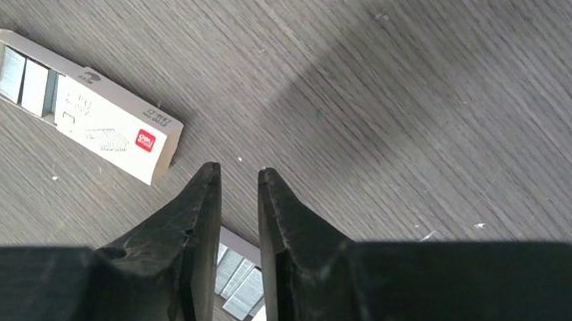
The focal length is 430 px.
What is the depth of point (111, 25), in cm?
19.1
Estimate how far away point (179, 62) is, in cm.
18.7
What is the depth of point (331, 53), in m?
0.166
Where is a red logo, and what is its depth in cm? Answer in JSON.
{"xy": [144, 138], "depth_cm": 18.5}
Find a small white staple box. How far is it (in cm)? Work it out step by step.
Pixel: (97, 112)
Edges: (57, 128), (92, 68)
Size in pixels = sqrt((92 - 57)^2 + (128 - 68)^2) = 69 px
Physical size ≈ 3.2 cm
Distance from the camera = focal length * physical size / size in pixels = 430 * 3.2 / 69 = 19.9 cm
